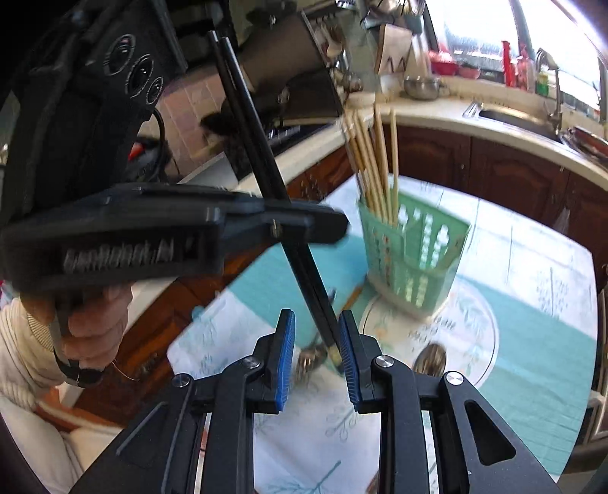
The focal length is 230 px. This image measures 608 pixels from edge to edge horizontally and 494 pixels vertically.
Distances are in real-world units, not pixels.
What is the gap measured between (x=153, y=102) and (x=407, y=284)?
30.9 cm

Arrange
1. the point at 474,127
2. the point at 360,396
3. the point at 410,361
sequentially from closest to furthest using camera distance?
1. the point at 360,396
2. the point at 410,361
3. the point at 474,127

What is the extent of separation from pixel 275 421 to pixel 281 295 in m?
0.207

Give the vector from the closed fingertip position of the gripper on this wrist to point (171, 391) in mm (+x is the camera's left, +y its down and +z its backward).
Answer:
(50, 8, 68)

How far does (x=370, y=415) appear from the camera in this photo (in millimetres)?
232

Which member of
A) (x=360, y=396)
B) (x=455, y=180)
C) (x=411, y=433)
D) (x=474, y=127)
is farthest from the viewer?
(x=455, y=180)

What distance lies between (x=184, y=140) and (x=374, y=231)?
906mm

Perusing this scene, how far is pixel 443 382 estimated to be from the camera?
0.217 ft

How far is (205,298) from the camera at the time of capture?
50.7cm

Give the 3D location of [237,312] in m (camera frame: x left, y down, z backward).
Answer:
(0.131, 0.088, -0.387)

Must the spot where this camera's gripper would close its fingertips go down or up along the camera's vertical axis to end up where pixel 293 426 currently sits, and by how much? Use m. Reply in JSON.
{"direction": "down", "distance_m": 0.171}

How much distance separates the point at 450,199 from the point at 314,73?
2.062 feet

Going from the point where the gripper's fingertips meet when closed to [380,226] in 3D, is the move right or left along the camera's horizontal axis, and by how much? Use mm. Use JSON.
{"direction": "right", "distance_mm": 76}

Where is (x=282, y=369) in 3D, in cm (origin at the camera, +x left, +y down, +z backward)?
(1.2, 4.1, -8.1)

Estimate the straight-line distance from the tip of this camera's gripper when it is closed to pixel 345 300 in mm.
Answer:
231

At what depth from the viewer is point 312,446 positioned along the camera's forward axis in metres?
0.219

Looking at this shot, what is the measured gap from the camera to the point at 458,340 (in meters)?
0.260

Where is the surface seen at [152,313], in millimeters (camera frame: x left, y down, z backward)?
(335, 108, -398)

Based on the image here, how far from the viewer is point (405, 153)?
0.762m

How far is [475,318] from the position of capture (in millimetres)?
271

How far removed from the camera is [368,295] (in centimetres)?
34.9

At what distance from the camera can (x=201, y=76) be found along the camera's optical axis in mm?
670

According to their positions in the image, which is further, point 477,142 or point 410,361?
point 477,142

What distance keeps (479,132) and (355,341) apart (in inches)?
30.53

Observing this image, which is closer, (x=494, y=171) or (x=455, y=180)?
(x=494, y=171)

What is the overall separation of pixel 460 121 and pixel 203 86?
995 millimetres
